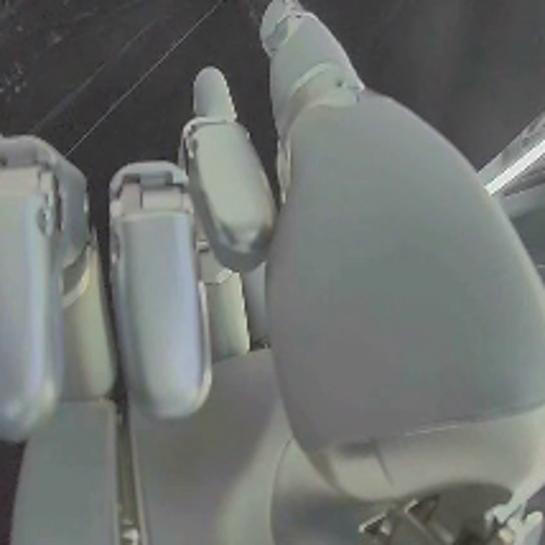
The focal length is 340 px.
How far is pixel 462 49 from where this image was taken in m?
0.918

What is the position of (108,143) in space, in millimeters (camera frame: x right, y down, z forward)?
(-372, -209, 698)

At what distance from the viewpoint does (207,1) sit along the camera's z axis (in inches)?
31.47

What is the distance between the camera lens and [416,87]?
102.5cm

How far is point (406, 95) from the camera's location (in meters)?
1.042

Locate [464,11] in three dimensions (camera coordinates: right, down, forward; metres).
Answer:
(0.622, -0.638, 0.836)

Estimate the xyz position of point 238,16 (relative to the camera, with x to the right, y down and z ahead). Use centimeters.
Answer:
(-11.2, -58.5, 86.8)

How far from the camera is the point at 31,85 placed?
565 millimetres

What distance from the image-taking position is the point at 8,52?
0.516 metres

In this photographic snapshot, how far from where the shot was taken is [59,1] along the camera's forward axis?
56.3 centimetres

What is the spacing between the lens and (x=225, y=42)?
853 millimetres

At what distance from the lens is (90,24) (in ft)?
2.035
